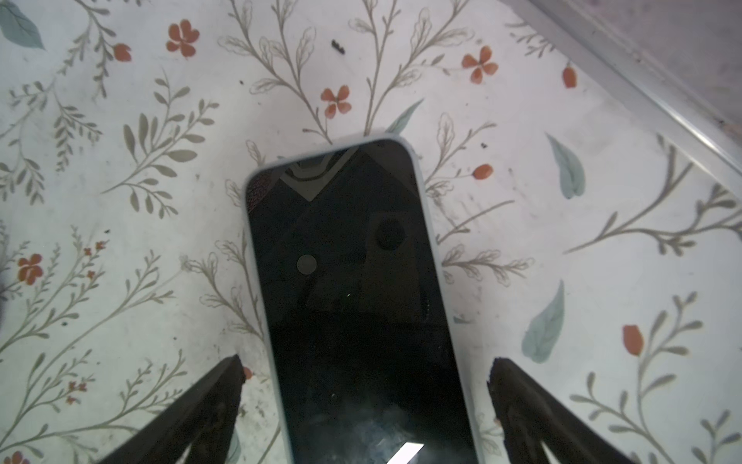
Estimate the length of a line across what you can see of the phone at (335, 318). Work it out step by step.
Physical span ≈ 7.6 cm
Edges: (267, 333), (441, 297)
Span in pixels = sqrt((441 - 267)^2 + (333 - 297)^2) = 178 px
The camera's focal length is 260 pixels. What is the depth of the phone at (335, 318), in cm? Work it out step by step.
Distance = focal length * physical span / span in pixels = 260 * 7.6 / 178 = 11.1 cm
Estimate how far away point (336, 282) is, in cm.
11.0
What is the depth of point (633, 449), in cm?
10.3
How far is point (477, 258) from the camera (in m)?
0.109
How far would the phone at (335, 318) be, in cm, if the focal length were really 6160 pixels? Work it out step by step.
Distance = focal length * physical span / span in pixels = 6160 * 7.6 / 178 = 263.0 cm
